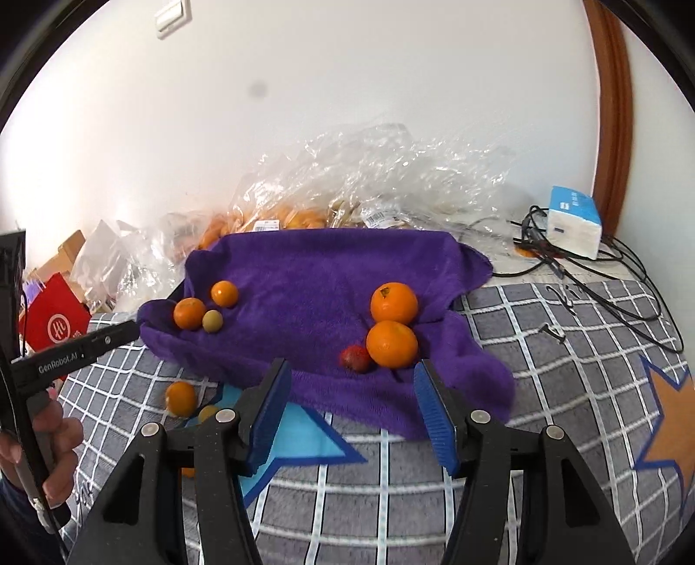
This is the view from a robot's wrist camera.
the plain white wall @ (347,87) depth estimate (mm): 331
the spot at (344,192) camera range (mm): 390
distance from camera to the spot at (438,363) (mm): 175
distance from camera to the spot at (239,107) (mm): 357
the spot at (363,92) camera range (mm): 335
